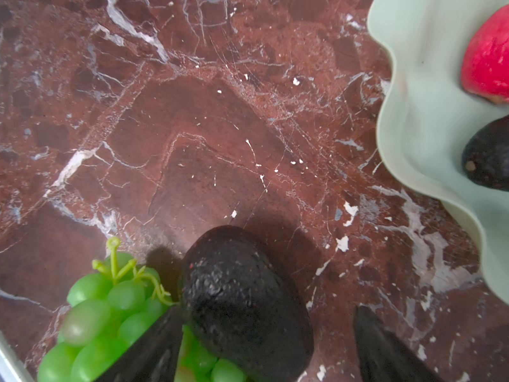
Using only one horizontal arrow key, which one, left or right, walks a crosshair from the loose avocado onto the green grapes at <99, 317>?
Left
Which side of the green grapes at <99, 317> would you tap to send it toward the middle of the picture, left or right?
Left
